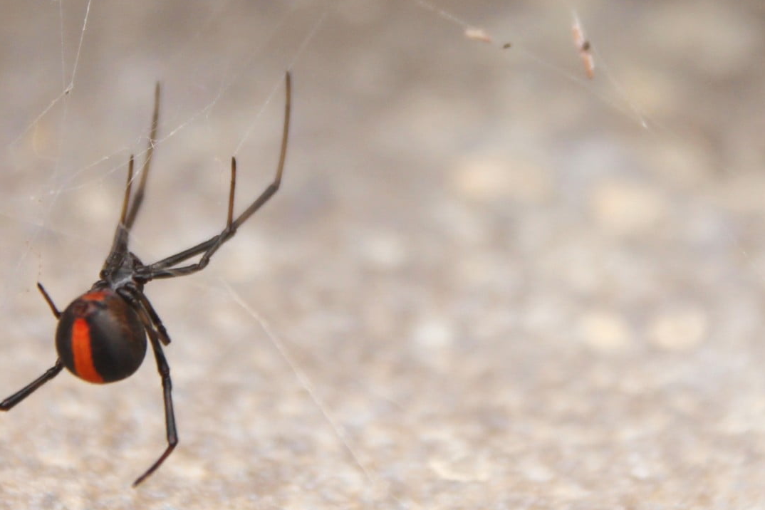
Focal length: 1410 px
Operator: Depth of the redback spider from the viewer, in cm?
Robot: 14.4
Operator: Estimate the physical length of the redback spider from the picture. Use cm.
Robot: 4.2
